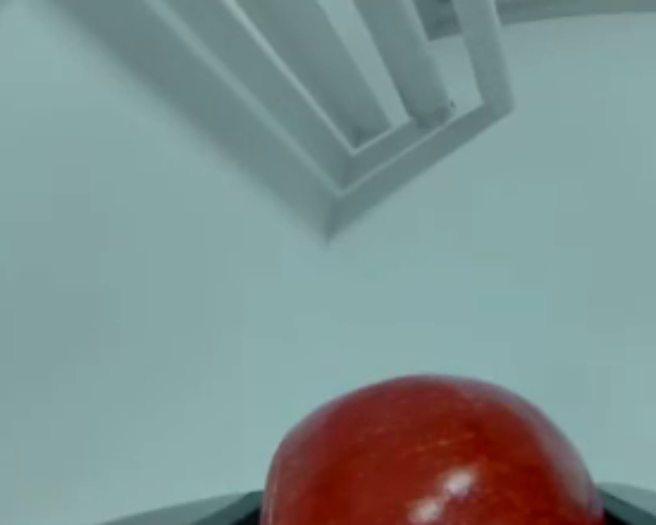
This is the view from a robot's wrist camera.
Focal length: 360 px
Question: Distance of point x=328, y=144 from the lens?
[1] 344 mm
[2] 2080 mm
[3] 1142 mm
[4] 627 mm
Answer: 3

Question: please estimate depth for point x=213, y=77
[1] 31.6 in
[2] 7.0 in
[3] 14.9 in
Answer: 1

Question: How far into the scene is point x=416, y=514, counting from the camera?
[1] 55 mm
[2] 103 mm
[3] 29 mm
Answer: 1

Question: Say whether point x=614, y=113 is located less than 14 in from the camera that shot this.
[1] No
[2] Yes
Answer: 1

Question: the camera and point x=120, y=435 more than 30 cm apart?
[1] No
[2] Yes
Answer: 2

